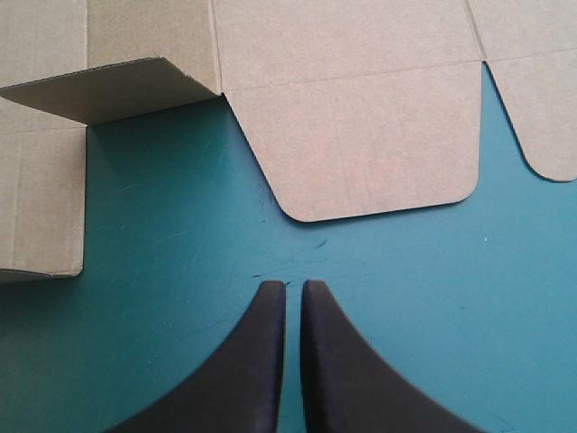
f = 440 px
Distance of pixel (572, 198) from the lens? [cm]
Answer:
roughly 27.1 cm
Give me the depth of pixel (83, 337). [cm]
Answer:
roughly 25.7 cm
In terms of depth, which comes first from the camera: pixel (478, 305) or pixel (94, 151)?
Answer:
pixel (478, 305)
